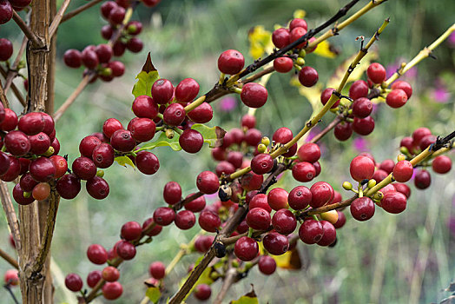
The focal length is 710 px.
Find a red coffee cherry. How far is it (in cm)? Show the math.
Pixel: (253, 95)
Opposite edges: (241, 91), (267, 98)
Span in pixels = sqrt((267 - 241)^2 + (98 - 91)^2) = 27 px
Real span ≈ 1.5 cm
Depth = focal length * real span / span in pixels = 710 * 1.5 / 27 = 39.4 cm
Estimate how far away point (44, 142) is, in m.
0.358
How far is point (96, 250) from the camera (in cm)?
50.0
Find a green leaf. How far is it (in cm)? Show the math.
Pixel: (146, 79)
Opposite edges: (136, 96), (149, 53)
Span in pixels = sqrt((149 - 136)^2 + (96 - 53)^2) = 45 px
Real span ≈ 2.6 cm
Depth = focal length * real span / span in pixels = 710 * 2.6 / 45 = 41.0 cm
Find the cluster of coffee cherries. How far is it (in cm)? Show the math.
Pixel: (364, 102)
Opposite edges: (333, 129), (404, 81)
Span in pixels = sqrt((404 - 333)^2 + (129 - 81)^2) = 86 px
Real span ≈ 5.6 cm
Depth = focal length * real span / span in pixels = 710 * 5.6 / 86 = 46.2 cm
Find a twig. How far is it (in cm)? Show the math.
Pixel: (27, 30)
Opposite edges: (13, 9), (42, 47)
Span in pixels = sqrt((42 - 13)^2 + (47 - 9)^2) = 48 px
Real span ≈ 2.7 cm
Depth = focal length * real span / span in pixels = 710 * 2.7 / 48 = 39.9 cm
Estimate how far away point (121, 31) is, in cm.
56.6
